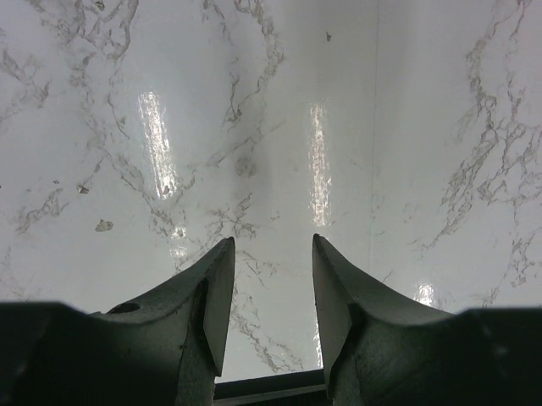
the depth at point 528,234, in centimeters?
roughly 23.8 centimeters

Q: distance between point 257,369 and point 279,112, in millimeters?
roughly 191 millimeters

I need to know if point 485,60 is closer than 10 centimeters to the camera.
nope

